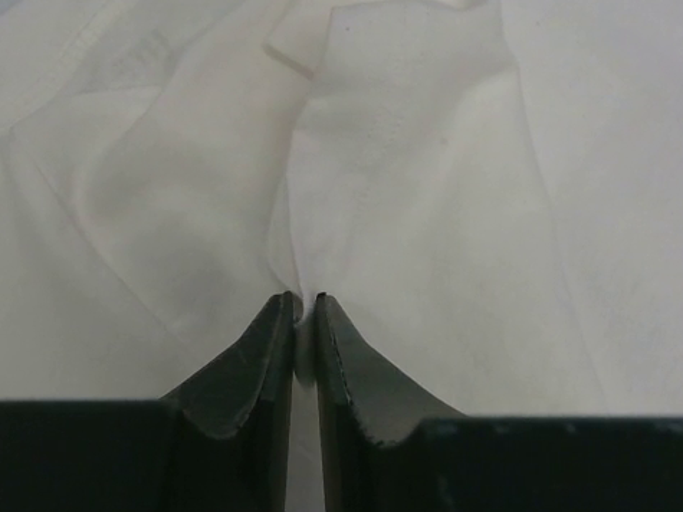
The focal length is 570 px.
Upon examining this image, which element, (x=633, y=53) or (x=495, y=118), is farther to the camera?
(x=633, y=53)

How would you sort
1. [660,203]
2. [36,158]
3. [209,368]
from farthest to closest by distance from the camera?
[660,203] → [36,158] → [209,368]

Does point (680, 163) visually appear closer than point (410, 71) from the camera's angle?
No

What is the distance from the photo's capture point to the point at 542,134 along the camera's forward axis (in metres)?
0.184

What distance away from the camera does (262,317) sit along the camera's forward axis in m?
0.124

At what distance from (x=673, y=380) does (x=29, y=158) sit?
20.3 cm

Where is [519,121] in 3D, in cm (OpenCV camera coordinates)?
(5.3, -4.0, 16.9)

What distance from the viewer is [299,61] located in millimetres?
167

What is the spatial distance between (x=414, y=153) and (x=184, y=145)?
65 mm

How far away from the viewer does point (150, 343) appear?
0.504 ft

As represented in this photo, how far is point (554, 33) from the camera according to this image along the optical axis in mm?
189

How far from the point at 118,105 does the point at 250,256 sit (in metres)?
0.059

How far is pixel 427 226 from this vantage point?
16.3 cm

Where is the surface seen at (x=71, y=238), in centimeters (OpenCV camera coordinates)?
(-7.6, -0.5, 15.4)

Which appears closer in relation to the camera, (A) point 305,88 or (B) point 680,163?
(A) point 305,88

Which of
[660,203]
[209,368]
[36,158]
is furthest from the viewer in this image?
[660,203]

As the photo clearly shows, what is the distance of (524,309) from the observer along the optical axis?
163mm

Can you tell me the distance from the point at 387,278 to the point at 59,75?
113 millimetres

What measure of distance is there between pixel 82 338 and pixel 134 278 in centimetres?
2.1

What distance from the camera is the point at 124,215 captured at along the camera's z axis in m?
0.156

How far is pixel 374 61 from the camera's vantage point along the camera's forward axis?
16.1 centimetres

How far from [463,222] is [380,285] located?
0.100 ft

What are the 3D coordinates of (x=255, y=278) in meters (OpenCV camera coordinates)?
(-0.024, 0.006, 0.159)
